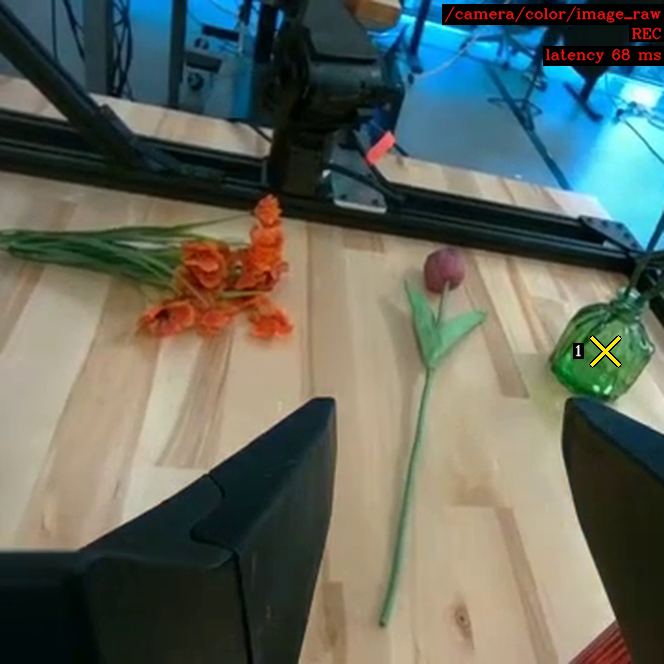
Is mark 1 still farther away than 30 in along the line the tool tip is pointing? No.
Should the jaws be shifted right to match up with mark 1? Yes.
